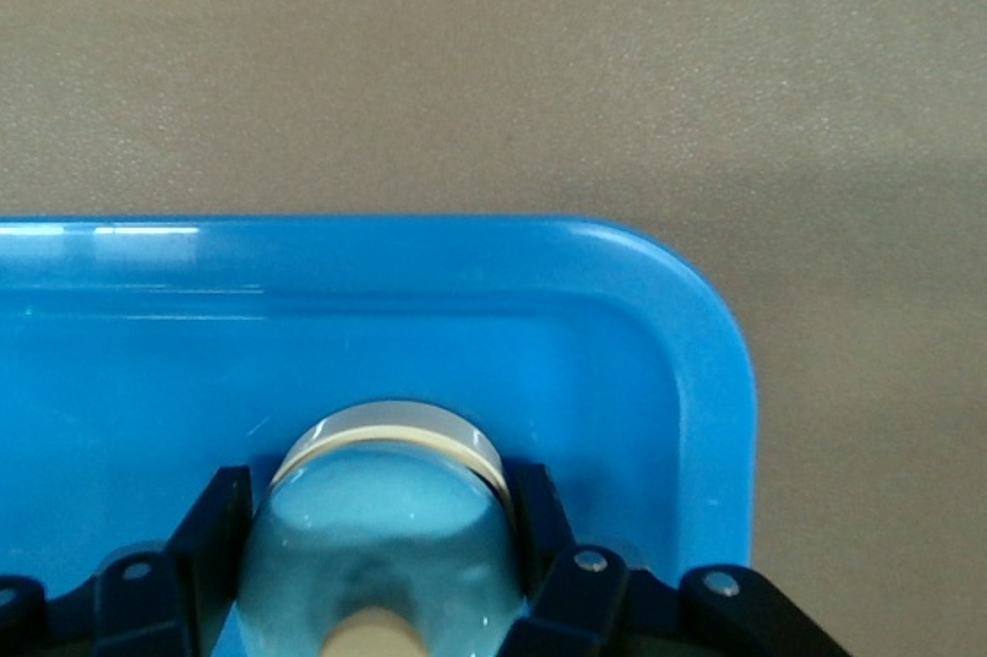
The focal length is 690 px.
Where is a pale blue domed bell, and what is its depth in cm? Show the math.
Position in the image: (382, 543)
Edge pixels: (251, 533), (514, 533)
Apparent size = 514 − 251 = 263 px
Actual size ≈ 5.2 cm
Depth = focal length × actual size ÷ apparent size = 690 × 5.2 ÷ 263 = 13.6 cm
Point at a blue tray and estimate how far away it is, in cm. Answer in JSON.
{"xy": [634, 331], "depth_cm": 12.9}
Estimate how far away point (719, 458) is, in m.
0.124
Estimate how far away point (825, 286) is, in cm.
15.0
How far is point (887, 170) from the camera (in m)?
0.147
